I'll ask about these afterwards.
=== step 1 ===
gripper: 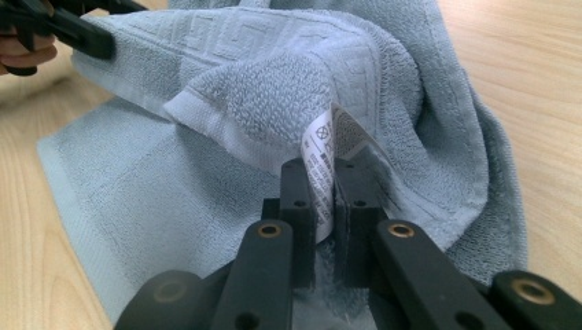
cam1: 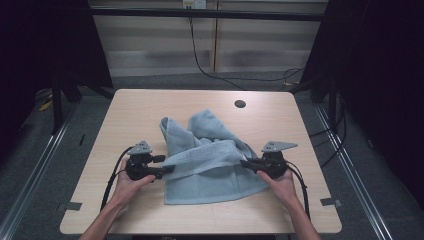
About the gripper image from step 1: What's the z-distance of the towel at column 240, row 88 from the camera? 5 inches.
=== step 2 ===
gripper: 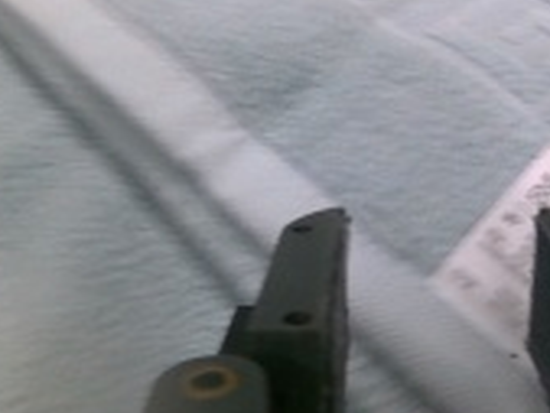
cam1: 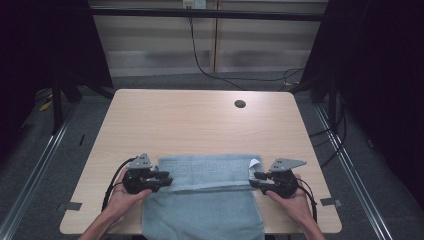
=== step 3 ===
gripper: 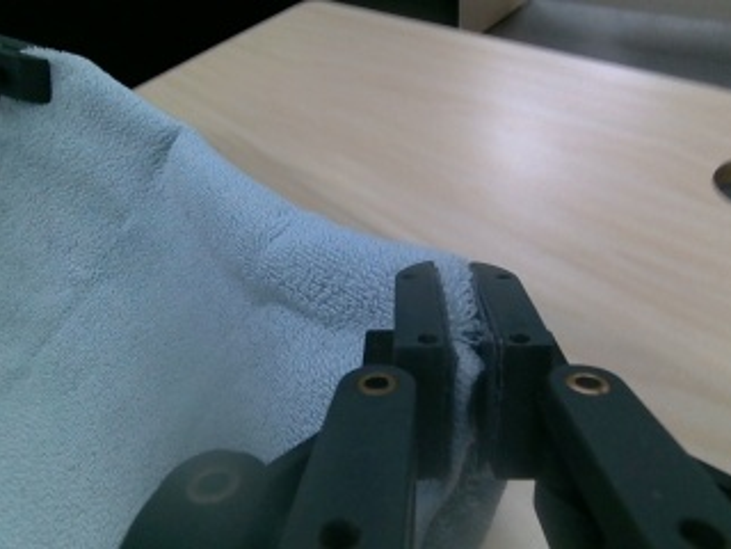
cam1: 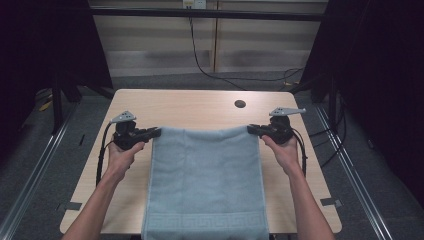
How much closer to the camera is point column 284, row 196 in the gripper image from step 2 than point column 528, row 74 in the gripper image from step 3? 9 inches.
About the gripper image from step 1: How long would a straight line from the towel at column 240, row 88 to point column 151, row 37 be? 5 inches.
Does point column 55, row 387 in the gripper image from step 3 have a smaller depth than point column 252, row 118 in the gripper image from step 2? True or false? False.
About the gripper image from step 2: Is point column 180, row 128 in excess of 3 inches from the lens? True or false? True.
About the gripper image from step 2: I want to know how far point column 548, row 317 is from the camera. 3 inches.
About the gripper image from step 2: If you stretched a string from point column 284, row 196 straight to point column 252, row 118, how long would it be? 1 inch.
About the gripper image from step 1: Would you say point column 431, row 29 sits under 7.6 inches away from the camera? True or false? True.
